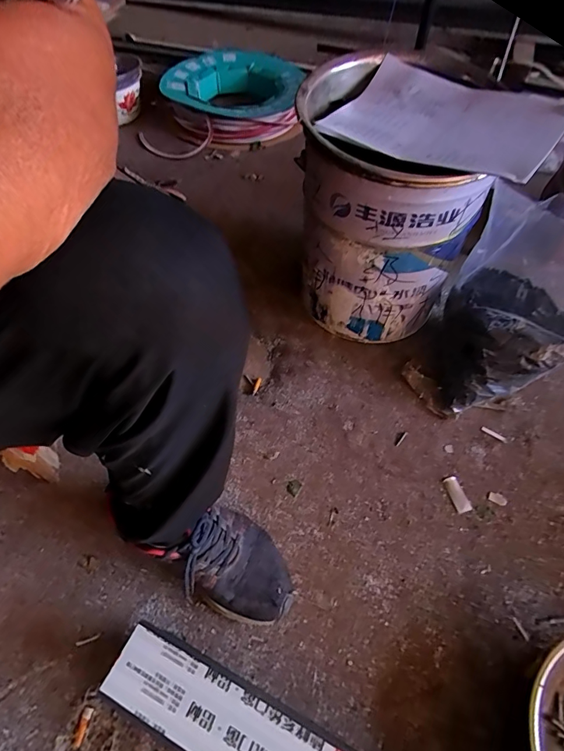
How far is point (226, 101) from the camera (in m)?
1.149
